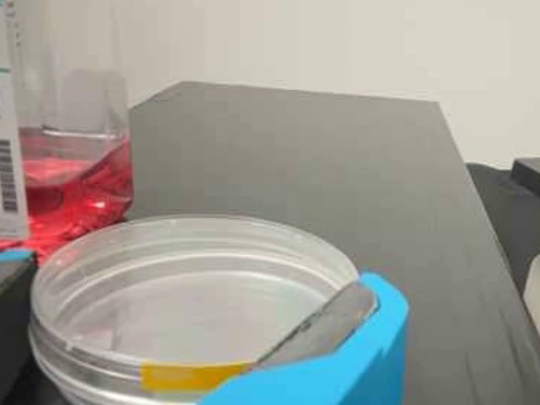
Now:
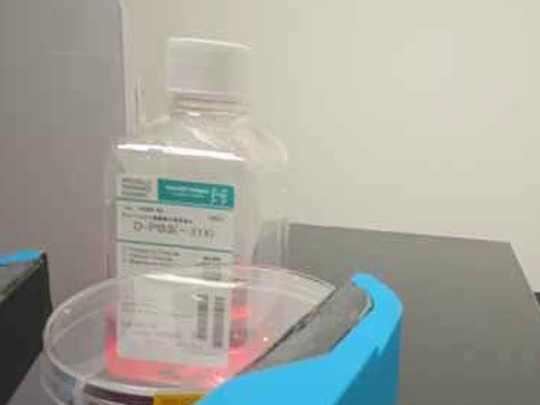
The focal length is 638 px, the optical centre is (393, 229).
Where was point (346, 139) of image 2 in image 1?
out of view
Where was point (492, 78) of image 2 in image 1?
out of view
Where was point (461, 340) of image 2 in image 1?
[367, 203]
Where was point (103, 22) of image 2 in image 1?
out of view
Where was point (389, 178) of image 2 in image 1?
[307, 38]
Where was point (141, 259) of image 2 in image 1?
out of view
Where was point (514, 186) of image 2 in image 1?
[445, 46]
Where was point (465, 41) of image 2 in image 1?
out of view
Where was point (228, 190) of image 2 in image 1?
out of view
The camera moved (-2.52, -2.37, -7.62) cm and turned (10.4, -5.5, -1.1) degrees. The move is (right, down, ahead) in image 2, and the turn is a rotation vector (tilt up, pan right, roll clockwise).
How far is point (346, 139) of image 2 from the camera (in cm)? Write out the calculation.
In image 1: out of view, so can't triangulate
Estimated depth ≈ 112.7 cm
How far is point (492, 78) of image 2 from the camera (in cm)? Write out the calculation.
In image 1: out of view, so can't triangulate
Estimated depth ≈ 107.9 cm
